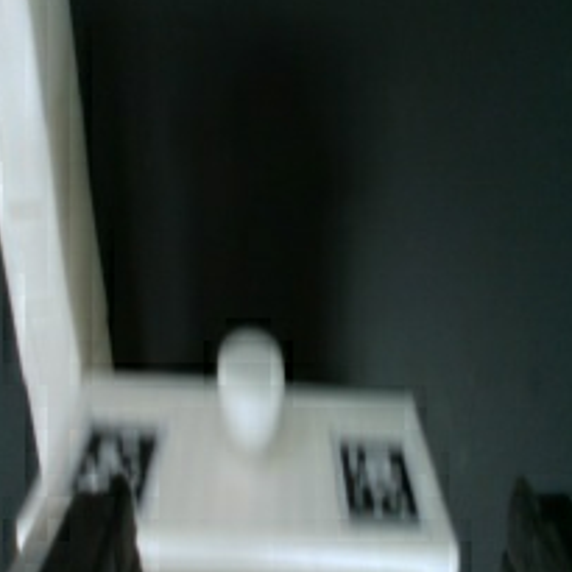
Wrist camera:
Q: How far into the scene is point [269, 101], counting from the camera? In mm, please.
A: 172 millimeters, roughly.
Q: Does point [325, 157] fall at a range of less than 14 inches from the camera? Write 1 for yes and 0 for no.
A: 1
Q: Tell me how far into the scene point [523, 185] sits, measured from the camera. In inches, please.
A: 7.2 inches.
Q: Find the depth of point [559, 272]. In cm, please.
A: Depth: 19.1 centimeters.
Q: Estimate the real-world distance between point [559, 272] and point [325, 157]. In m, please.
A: It's about 0.108 meters.
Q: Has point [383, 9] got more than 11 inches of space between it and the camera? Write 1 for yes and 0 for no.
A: 0
